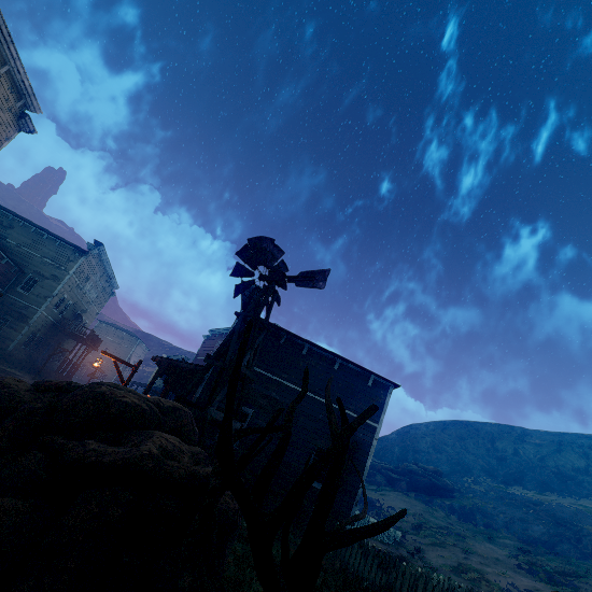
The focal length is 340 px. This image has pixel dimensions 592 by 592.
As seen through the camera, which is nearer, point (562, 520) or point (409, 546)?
point (409, 546)

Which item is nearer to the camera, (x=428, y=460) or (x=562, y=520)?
(x=562, y=520)

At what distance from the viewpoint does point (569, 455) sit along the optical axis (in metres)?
56.5

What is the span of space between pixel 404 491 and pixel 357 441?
124 feet

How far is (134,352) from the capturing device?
62777mm

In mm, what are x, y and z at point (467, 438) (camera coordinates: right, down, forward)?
(33464, 27877, 65277)

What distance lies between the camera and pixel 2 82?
54.9ft

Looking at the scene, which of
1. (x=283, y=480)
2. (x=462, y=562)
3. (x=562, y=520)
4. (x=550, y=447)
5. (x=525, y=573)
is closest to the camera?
(x=283, y=480)

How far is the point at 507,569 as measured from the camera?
991 inches

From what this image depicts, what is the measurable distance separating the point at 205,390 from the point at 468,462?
6174 cm

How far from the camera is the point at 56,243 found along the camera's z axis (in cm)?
3103

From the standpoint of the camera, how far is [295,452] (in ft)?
46.4

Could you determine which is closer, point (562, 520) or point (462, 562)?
point (462, 562)

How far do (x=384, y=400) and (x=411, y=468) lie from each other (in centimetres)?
3980

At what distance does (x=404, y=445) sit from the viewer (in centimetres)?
6487

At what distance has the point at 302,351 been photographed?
15811 mm

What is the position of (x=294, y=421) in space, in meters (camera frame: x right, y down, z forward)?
(-0.07, 5.45, 14.64)

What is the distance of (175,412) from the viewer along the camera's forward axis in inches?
205

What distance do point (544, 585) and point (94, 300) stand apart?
157 feet

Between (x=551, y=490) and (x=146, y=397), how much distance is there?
6706 centimetres

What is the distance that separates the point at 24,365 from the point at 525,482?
6857cm

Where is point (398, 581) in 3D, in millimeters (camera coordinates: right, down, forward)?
(2488, 6931, 7934)

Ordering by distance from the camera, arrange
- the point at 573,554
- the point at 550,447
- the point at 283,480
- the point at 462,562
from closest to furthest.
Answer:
the point at 283,480, the point at 462,562, the point at 573,554, the point at 550,447
